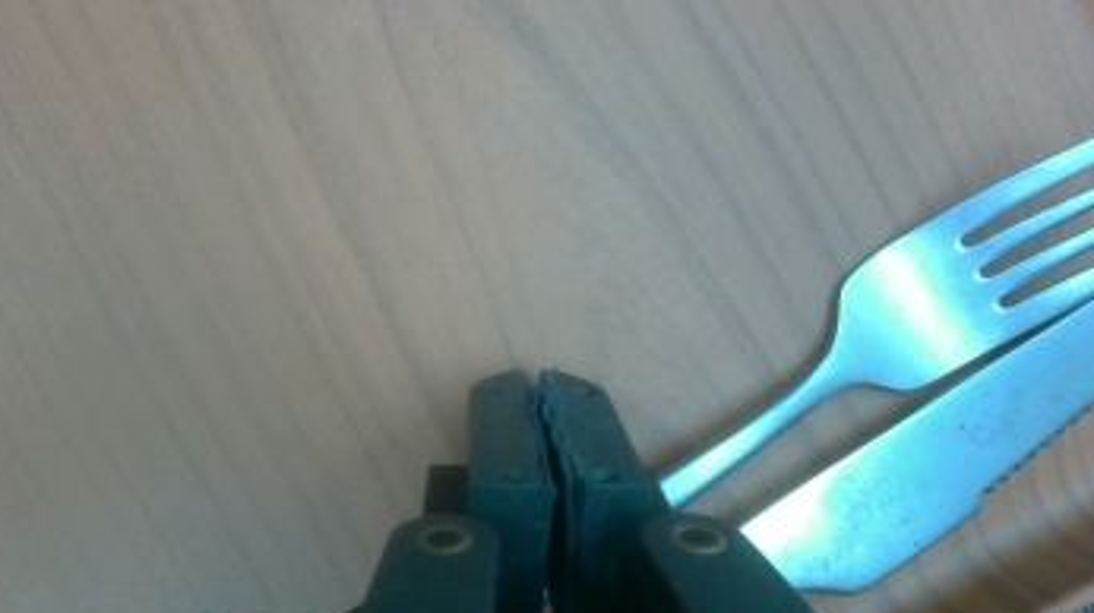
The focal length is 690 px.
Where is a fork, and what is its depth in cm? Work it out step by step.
Pixel: (937, 308)
Endpoints: (874, 253), (938, 377)
Size in the image = √((938 − 874)² + (377 − 253)²) = 140 px
True size ≈ 2.3 cm
Depth = focal length × true size / size in the image = 690 × 2.3 / 140 = 11.3 cm
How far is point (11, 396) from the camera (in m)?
0.108
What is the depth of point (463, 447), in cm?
11.2
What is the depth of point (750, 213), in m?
0.113
